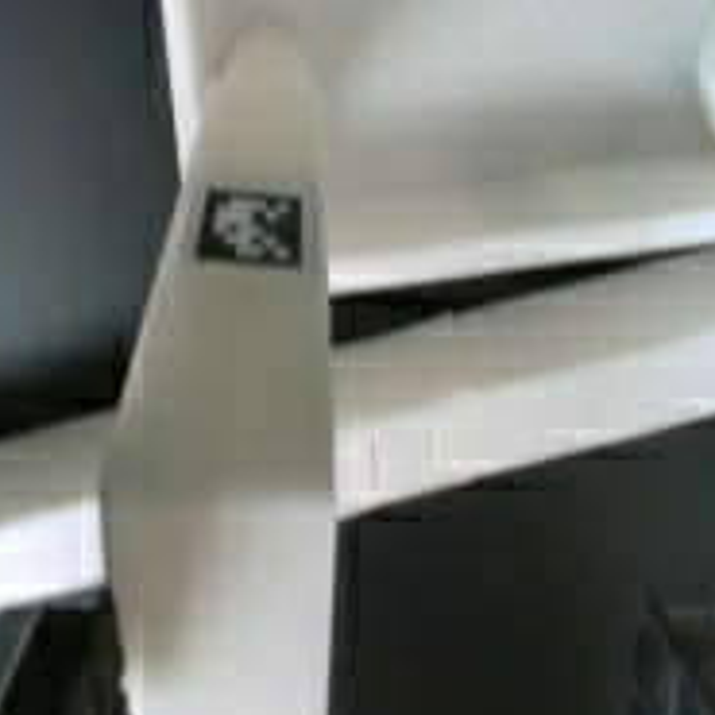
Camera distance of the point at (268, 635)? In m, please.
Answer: 0.084
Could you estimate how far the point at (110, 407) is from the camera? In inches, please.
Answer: 9.0
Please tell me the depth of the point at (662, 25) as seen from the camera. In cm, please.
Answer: 20.7
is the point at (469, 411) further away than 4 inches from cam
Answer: yes
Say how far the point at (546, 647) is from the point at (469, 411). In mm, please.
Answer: 116
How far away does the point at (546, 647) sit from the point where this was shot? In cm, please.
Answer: 29.4
